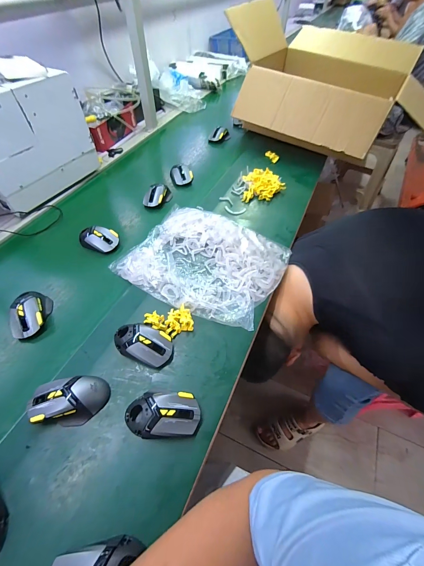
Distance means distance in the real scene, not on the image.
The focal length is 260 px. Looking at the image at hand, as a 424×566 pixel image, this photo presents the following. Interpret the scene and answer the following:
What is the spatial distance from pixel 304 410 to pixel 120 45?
1567mm

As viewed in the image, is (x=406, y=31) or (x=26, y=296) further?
(x=406, y=31)

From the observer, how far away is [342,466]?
37.16 inches

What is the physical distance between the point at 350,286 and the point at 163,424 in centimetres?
41.3

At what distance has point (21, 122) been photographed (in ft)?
2.06

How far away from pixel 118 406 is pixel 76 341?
16.8 cm

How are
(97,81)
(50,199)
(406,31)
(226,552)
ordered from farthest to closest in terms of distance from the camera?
(406,31)
(97,81)
(50,199)
(226,552)

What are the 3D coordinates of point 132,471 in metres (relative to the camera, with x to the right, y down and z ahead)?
(-0.121, 0.285, 0.389)

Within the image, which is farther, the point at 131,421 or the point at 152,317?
the point at 152,317

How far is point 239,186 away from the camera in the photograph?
825 mm

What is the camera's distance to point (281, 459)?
37.83 inches

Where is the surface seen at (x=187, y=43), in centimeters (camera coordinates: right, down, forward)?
(-14.5, -139.5, 150.3)

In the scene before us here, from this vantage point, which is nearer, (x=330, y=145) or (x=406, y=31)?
(x=330, y=145)

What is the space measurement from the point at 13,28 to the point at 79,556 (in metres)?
1.27

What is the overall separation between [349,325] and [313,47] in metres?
1.22

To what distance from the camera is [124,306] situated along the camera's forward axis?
55.3 cm

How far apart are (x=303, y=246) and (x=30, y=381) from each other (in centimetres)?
65.3

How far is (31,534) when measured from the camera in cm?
36.5

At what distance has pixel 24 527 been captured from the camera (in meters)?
0.37

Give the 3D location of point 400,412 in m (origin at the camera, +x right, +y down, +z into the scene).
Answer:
(0.756, 0.519, 1.035)

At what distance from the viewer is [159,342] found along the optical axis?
482 mm

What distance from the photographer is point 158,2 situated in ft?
4.06

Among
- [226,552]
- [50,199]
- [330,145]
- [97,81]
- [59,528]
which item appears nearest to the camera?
[226,552]
